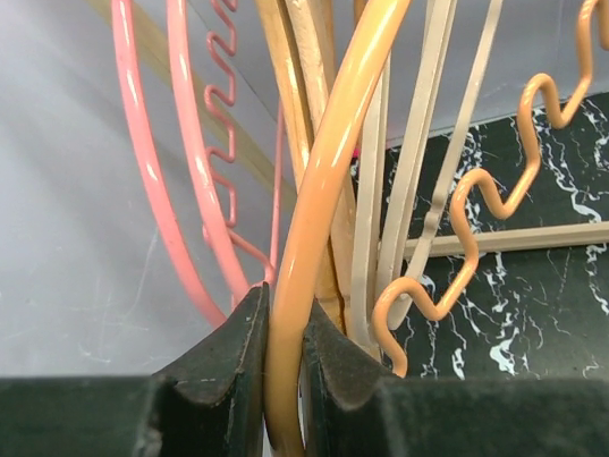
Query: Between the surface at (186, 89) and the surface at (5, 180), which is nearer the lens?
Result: The surface at (186, 89)
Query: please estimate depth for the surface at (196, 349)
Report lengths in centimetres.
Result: About 9.1 centimeters
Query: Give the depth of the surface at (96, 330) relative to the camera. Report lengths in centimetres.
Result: About 33.3 centimeters
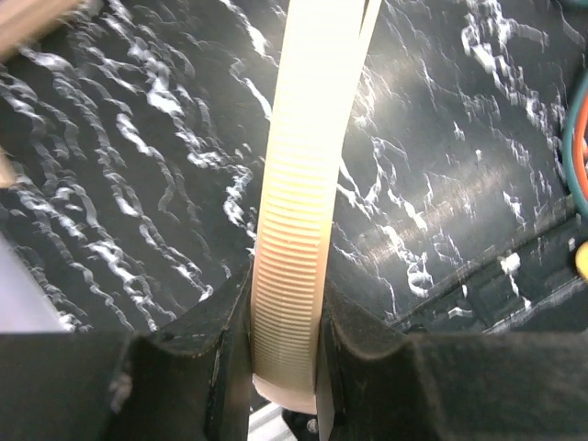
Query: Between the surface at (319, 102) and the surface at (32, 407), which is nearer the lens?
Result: The surface at (32, 407)
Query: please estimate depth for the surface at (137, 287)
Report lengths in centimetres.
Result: About 42.5 centimeters
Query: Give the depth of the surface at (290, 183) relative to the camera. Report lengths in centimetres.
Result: About 9.3 centimeters
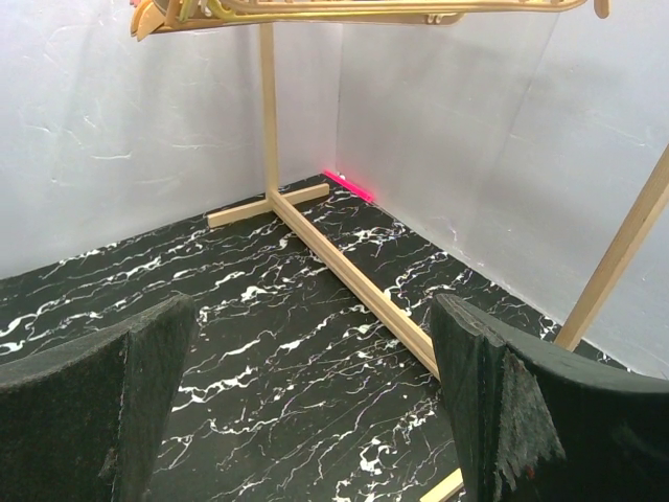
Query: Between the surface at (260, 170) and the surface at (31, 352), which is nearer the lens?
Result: The surface at (31, 352)
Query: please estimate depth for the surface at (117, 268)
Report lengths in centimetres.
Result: About 68.6 centimeters
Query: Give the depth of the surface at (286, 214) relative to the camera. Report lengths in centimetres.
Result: About 79.4 centimeters
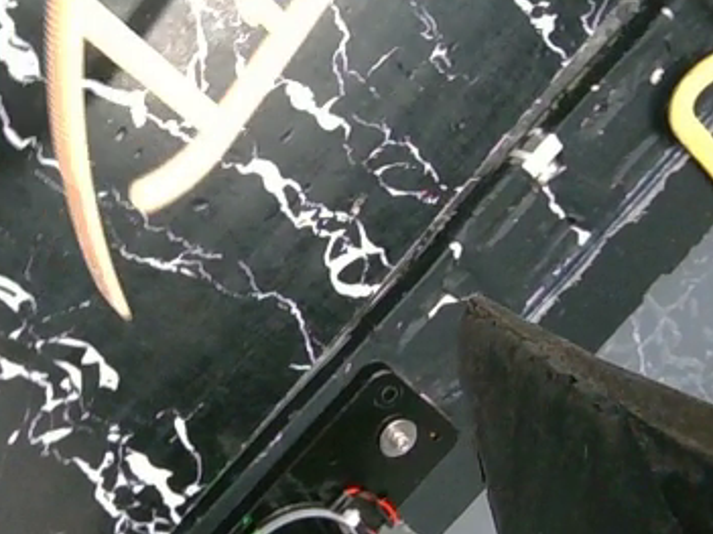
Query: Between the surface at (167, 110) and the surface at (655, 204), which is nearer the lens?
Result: The surface at (167, 110)
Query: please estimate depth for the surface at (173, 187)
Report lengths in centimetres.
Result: About 30.2 centimeters
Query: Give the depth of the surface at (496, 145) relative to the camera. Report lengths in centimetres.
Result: About 36.9 centimeters
